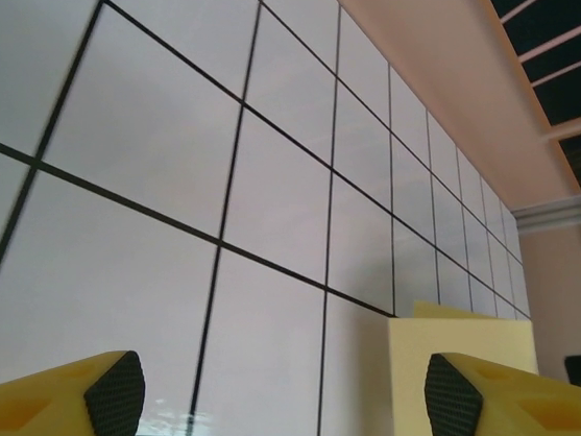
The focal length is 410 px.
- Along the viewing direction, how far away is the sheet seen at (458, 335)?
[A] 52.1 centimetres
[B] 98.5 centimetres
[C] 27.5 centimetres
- C
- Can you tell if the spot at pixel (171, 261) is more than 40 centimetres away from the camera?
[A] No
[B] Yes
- A
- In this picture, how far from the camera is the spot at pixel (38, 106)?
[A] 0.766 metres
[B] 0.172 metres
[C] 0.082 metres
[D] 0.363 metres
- B
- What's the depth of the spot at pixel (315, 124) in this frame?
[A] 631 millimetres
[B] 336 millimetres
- B
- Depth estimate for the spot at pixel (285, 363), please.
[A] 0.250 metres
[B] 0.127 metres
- A
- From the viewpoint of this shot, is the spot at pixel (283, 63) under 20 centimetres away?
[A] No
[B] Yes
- A
